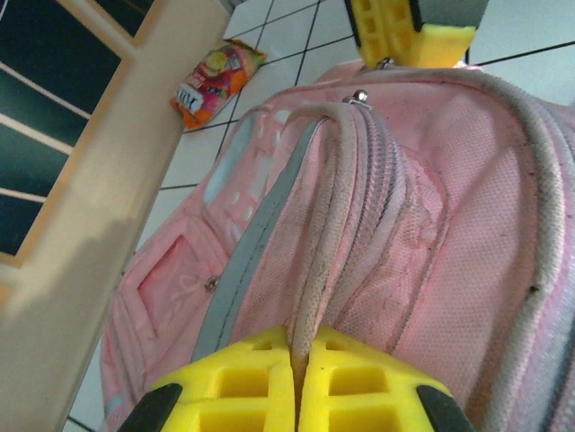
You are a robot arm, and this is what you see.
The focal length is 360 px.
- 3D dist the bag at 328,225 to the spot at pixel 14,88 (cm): 47.3
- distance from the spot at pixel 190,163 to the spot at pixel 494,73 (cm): 37.7
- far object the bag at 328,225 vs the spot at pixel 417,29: spot at pixel 417,29
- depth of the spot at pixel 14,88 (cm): 40.6
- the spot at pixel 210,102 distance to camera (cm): 50.4
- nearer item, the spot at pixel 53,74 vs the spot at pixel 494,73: spot at pixel 494,73
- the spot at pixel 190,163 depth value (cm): 50.3
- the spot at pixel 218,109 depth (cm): 51.0
